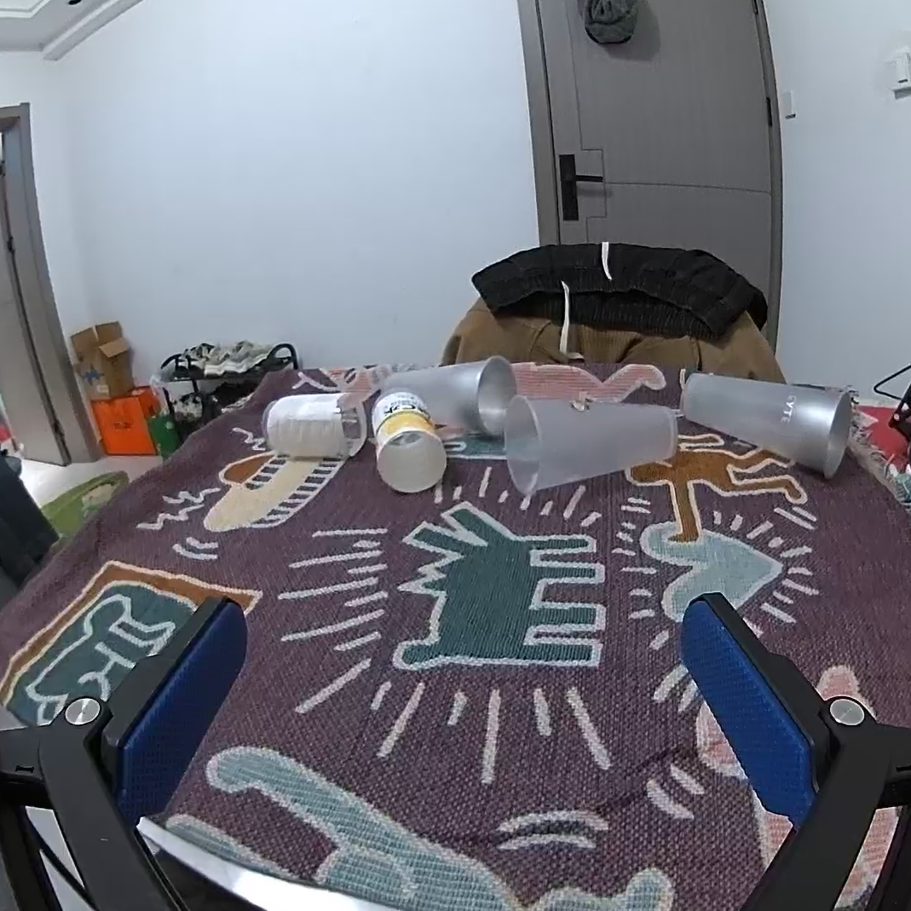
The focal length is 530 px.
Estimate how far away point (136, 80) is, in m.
1.609
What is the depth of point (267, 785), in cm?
22.4
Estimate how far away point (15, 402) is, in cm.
238.2
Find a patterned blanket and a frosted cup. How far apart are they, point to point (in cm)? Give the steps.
Patterned blanket: pixel (464, 722), depth ≈ 26.1 cm
Frosted cup: pixel (555, 441), depth ≈ 42.2 cm
Offset across the image ≈ 17.2 cm
Depth offset = 42.2 - 26.1 = 16.1 cm
Straight-line distance = sqrt(offset across the image^2 + depth offset^2) = sqrt(17.2^2 + 16.1^2) = 23.6 cm
